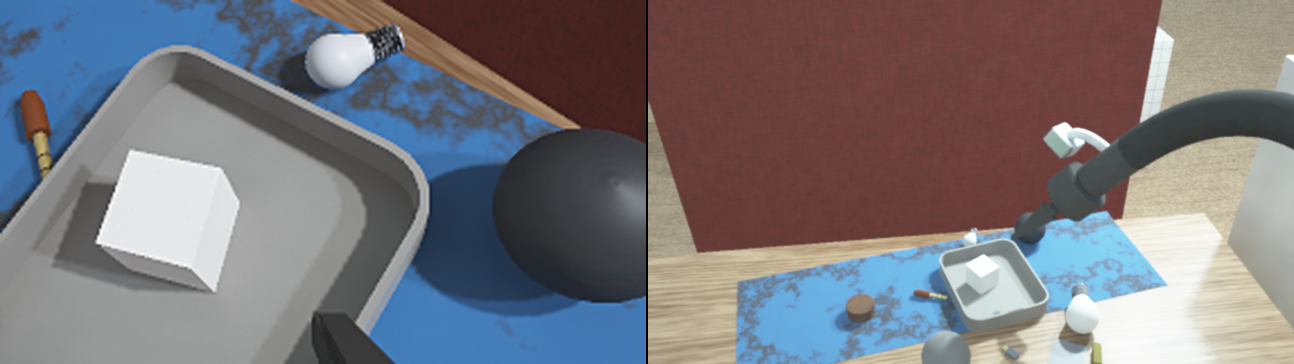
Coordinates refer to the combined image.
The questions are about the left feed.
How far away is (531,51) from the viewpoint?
2.912 ft

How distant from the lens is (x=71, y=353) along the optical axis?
0.245 m

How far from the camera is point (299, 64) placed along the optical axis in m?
0.290

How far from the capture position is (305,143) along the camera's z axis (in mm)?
272

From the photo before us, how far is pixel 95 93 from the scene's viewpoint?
0.291 m

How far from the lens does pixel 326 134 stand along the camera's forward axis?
0.864 ft

